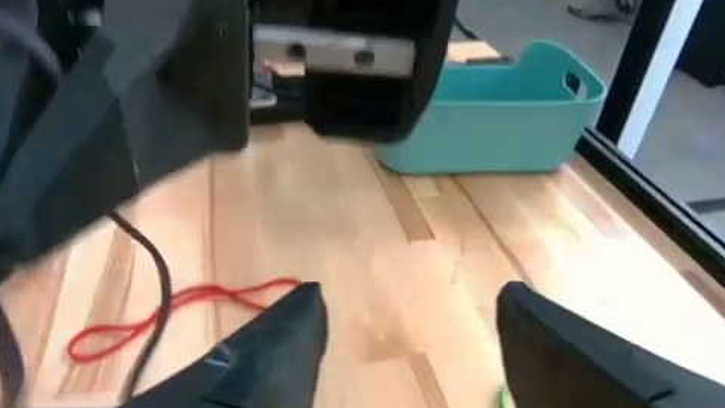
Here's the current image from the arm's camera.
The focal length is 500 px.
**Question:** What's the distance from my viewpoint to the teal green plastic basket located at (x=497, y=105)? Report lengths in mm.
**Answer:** About 393 mm.

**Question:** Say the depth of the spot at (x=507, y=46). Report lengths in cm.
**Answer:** About 307 cm.

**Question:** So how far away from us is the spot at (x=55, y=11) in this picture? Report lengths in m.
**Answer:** About 0.12 m.

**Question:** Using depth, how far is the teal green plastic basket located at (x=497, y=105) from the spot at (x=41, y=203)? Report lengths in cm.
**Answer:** About 35 cm.

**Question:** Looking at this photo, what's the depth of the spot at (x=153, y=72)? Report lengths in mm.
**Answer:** About 110 mm.

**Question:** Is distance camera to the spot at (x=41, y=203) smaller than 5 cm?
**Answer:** No.

